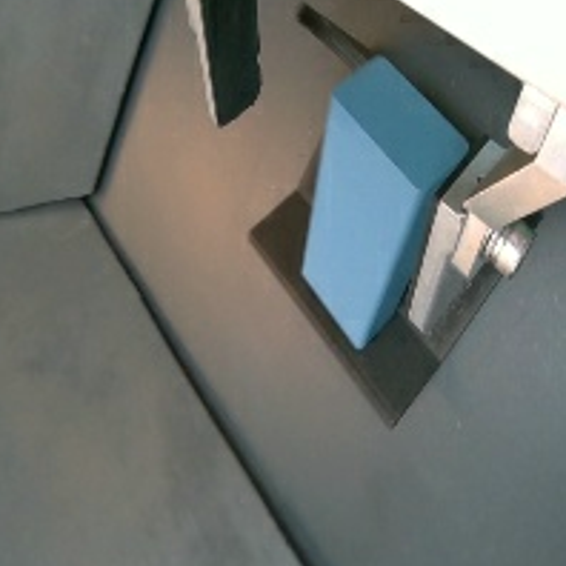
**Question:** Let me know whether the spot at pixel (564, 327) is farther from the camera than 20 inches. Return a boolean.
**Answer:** false

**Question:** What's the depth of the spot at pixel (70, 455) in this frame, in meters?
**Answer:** 0.34 meters

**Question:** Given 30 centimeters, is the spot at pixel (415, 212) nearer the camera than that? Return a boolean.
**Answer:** true

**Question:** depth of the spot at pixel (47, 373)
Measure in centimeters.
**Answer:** 36 centimeters

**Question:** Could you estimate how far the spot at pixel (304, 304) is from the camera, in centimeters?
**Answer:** 25 centimeters

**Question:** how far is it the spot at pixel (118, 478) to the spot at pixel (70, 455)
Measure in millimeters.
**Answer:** 41 millimeters

